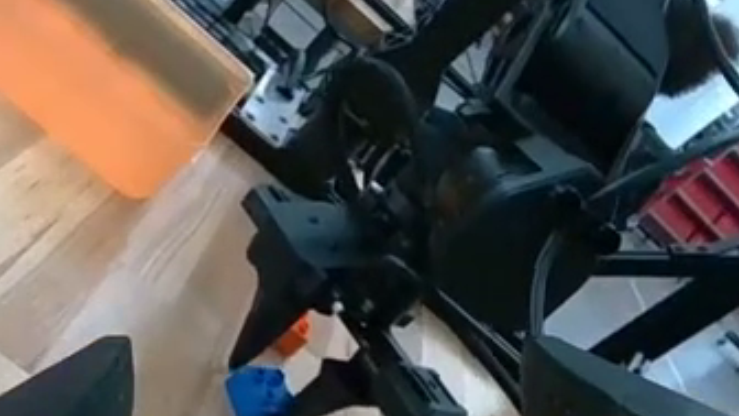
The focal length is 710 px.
(1) Depth to the surface at x=401, y=27, please.
Solution: Estimated at 1.783 meters.
(2) From this vantage point, how far off is the surface at x=401, y=282?
Solution: Depth: 0.366 meters.
(3) From the camera, how far is the surface at x=660, y=403?
Solution: 0.085 meters.
